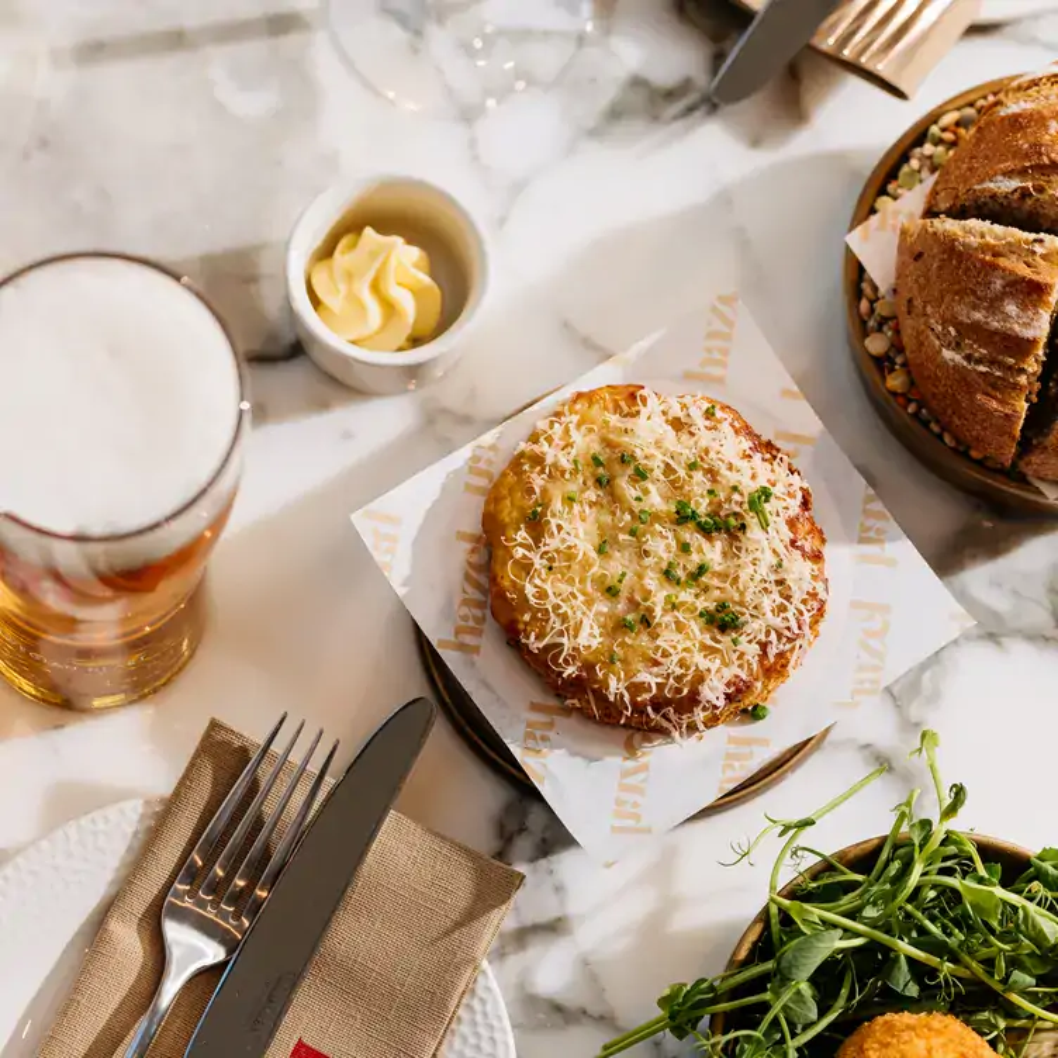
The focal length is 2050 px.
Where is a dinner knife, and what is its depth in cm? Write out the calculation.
Location: (308, 892)
Endpoints: (215, 1055), (421, 698)
Size in the image = sqrt((421 - 215)^2 + (1055 - 698)^2) = 412 px
True size ≈ 12.2 cm
Distance = focal length * true size / size in the image = 2050 * 12.2 / 412 = 60.7 cm
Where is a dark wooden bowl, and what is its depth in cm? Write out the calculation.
Location: (856, 860)
Endpoints: (729, 958), (1019, 846)
Size in the image = sqrt((1019 - 729)^2 + (958 - 846)^2) = 311 px
True size ≈ 9.6 cm
Distance = focal length * true size / size in the image = 2050 * 9.6 / 311 = 63.3 cm
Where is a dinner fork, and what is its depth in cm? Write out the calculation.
Location: (218, 896)
Endpoints: (128, 1057), (303, 722)
Size in the image = sqrt((303 - 128)^2 + (1057 - 722)^2) = 378 px
True size ≈ 11.3 cm
Distance = focal length * true size / size in the image = 2050 * 11.3 / 378 = 61.3 cm
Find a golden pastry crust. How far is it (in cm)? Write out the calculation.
Location: (654, 560)
Endpoints: (539, 425), (770, 692)
Size in the image = sqrt((770 - 539)^2 + (692 - 425)^2) = 353 px
True size ≈ 10.8 cm
Distance = focal length * true size / size in the image = 2050 * 10.8 / 353 = 62.7 cm
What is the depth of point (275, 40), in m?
0.70
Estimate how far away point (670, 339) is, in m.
0.67
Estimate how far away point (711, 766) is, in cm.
64.7
